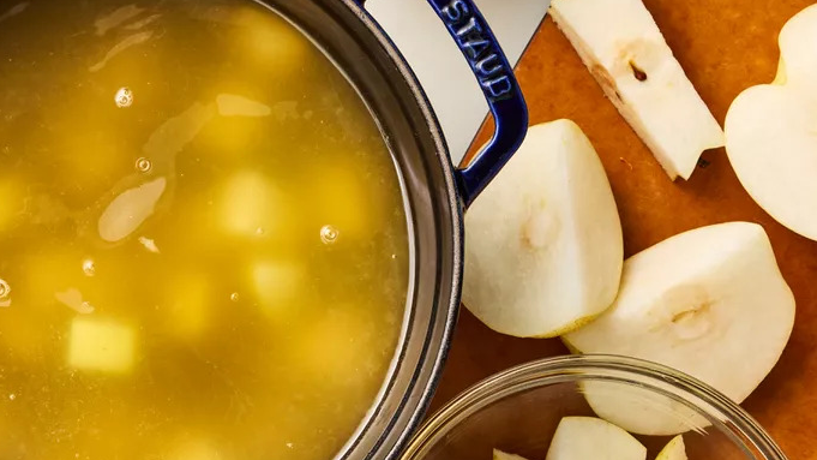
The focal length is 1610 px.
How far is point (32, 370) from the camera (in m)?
0.554
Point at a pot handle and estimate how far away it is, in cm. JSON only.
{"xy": [472, 51], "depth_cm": 53.4}
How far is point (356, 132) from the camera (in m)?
0.553
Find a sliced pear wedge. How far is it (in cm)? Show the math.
Location: (700, 310)
Opposite edges: (565, 339), (788, 288)
Size in the image = sqrt((788 - 565)^2 + (339 - 288)^2) = 229 px
Real size ≈ 8.5 cm
Depth = focal length * real size / size in the image = 1610 * 8.5 / 229 = 59.8 cm
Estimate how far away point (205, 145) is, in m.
0.550
